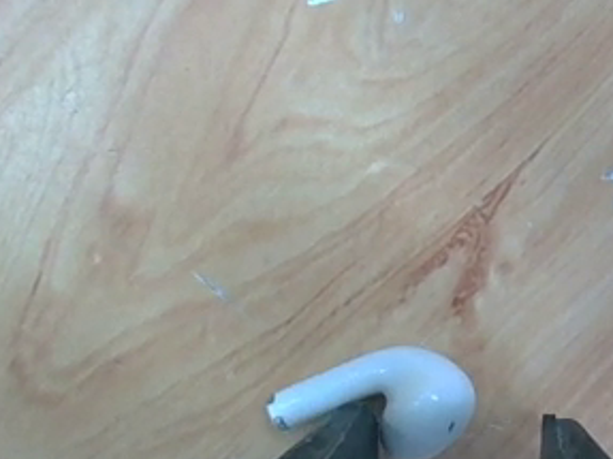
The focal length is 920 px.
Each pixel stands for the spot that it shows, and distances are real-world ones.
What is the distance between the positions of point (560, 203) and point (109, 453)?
0.082 meters

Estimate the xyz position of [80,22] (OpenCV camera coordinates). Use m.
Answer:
(-0.030, -0.028, 0.137)

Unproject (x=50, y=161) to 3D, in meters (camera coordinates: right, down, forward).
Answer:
(-0.035, -0.009, 0.140)

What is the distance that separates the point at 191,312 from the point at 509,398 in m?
0.054

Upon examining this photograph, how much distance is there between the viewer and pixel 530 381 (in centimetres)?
15.0

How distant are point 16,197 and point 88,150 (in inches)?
0.48

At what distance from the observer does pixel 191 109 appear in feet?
0.458

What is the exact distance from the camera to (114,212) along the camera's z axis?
0.466 feet

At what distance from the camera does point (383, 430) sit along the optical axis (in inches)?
5.84

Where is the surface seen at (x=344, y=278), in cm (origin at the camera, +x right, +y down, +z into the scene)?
(0.7, 0.8, 14.5)

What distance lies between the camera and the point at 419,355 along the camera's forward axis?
14.8 cm

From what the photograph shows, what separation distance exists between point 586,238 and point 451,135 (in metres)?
0.028

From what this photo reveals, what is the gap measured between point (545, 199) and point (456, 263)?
0.058 ft

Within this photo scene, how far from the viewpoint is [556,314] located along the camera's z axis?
0.486 feet

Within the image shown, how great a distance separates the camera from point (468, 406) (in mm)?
147

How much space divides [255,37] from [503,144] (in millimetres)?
40

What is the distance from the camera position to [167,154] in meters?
0.141

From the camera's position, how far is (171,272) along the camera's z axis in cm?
14.4
